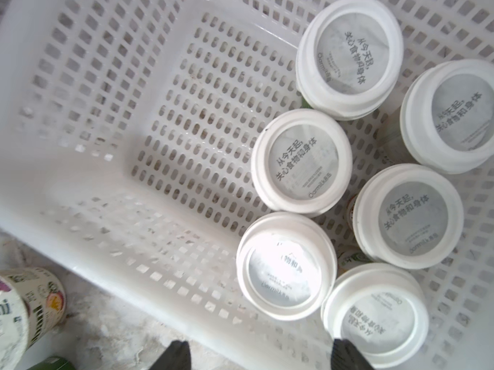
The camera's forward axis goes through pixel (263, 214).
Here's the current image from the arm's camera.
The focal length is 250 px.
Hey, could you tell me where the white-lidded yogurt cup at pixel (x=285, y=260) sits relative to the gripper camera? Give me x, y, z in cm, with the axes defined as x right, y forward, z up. [1.7, 17.0, -3.0]
